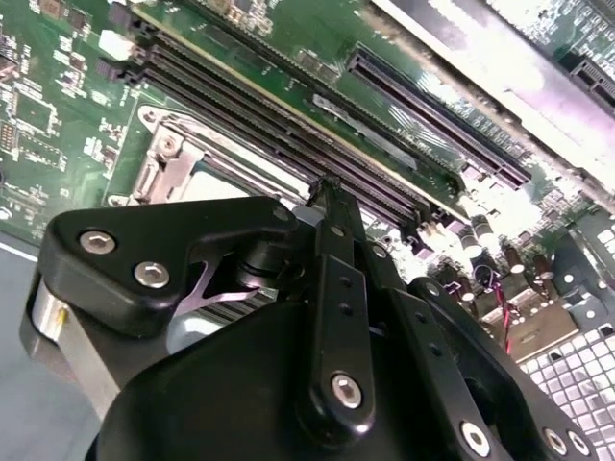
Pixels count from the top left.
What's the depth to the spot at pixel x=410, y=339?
0.086 meters
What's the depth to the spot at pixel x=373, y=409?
0.064 meters
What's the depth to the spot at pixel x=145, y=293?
0.070 meters
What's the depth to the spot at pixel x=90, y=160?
0.183 meters
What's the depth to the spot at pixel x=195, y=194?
0.181 meters
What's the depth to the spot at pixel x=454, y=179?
0.165 meters
